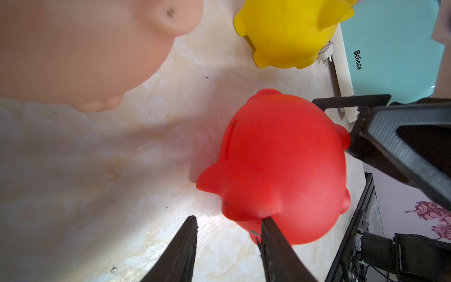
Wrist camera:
Stretching a string straight from the camera to each, which of the red piggy bank seen at column 277, row 173 or the yellow pig seen at column 289, row 28 needs more string? Return JSON.
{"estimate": "the yellow pig"}
If the camera moved only as far as the yellow pig seen at column 289, row 28 is away, would it still fall short of the red piggy bank seen at column 277, row 173? Return JSON.
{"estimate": "no"}
